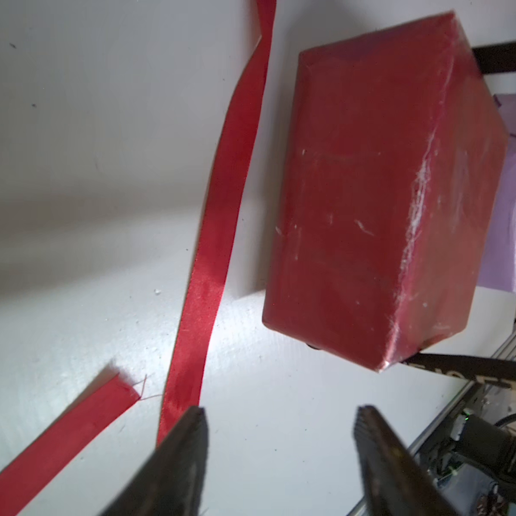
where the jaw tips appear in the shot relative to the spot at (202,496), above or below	Above.
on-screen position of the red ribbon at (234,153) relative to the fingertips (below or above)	Above.
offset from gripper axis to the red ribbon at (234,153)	27 mm left and 65 mm up.
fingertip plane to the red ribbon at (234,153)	100 mm.
